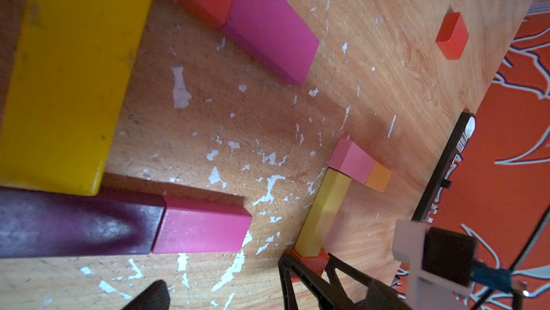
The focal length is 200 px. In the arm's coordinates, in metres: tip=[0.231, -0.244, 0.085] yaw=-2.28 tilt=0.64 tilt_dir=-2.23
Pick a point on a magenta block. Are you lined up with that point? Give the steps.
Magenta block: pixel (200, 226)
Going straight down, the gripper lands at: (218, 229)
Offset right in the image ≈ -0.011 m
Offset up in the image ≈ 0.007 m
Image right, in the arm's axes = (cos(yaw), sin(yaw)) = (cos(-2.28), sin(-2.28)) = (-0.651, -0.759)
Image up, in the arm's axes = (-sin(yaw), cos(yaw)) = (0.759, -0.651)
Move = offset right × image right + offset up × image up = -0.011 × (-0.651, -0.759) + 0.007 × (0.759, -0.651) = (0.012, 0.004) m
Target = tip + move = (0.231, -0.244) + (0.012, 0.004) = (0.243, -0.240) m
Length of the move = √(0.012² + 0.004²) = 0.013 m
Lined up (within 0.02 m)? 0.013 < 0.02, so yes
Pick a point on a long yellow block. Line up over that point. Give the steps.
Long yellow block: pixel (64, 94)
Going straight down, the gripper lands at: (218, 229)
Offset right in the image ≈ -0.050 m
Offset up in the image ≈ 0.080 m
Image right, in the arm's axes = (cos(yaw), sin(yaw)) = (cos(-2.28), sin(-2.28)) = (-0.651, -0.759)
Image up, in the arm's axes = (-sin(yaw), cos(yaw)) = (0.759, -0.651)
Move = offset right × image right + offset up × image up = -0.050 × (-0.651, -0.759) + 0.080 × (0.759, -0.651) = (0.093, -0.014) m
Target = tip + move = (0.231, -0.244) + (0.093, -0.014) = (0.324, -0.258) m
Length of the move = √(0.093² + (-0.014)²) = 0.094 m
Already lined up (within 0.02 m)? 0.094 ≥ 0.02, so no
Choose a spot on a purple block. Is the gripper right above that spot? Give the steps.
Purple block: pixel (64, 223)
Going straight down, the gripper lands at: (218, 229)
Offset right in the image ≈ -0.066 m
Offset up in the image ≈ 0.033 m
Image right, in the arm's axes = (cos(yaw), sin(yaw)) = (cos(-2.28), sin(-2.28)) = (-0.651, -0.759)
Image up, in the arm's axes = (-sin(yaw), cos(yaw)) = (0.759, -0.651)
Move = offset right × image right + offset up × image up = -0.066 × (-0.651, -0.759) + 0.033 × (0.759, -0.651) = (0.068, 0.029) m
Target = tip + move = (0.231, -0.244) + (0.068, 0.029) = (0.299, -0.215) m
Length of the move = √(0.068² + 0.029²) = 0.074 m
Lined up (within 0.02 m)? 0.074 ≥ 0.02, so no
